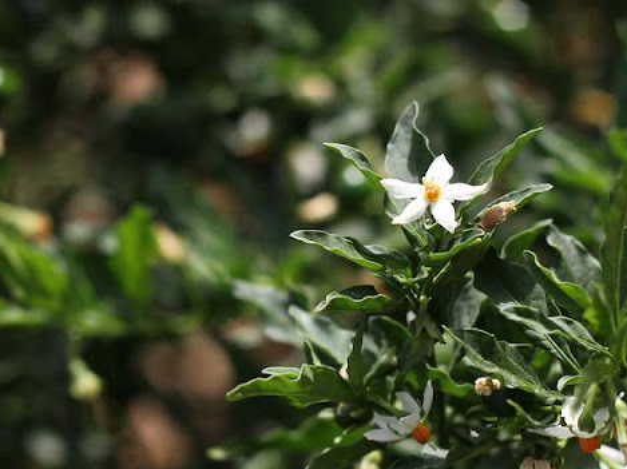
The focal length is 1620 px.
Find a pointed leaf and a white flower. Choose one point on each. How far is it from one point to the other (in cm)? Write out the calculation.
Pointed leaf: pixel (298, 386), depth ~ 25.5 cm
White flower: pixel (431, 194), depth ~ 25.5 cm
Difference across the image ~ 3.7 cm
Depth difference = 25.5 - 25.5 = 0.0 cm
Distance = sqrt(difference across the image**2 + depth difference**2) = sqrt(3.7**2 + 0.0**2) = 3.7 cm
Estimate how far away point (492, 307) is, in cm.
26.4
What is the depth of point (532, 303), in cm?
25.9
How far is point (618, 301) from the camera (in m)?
0.253
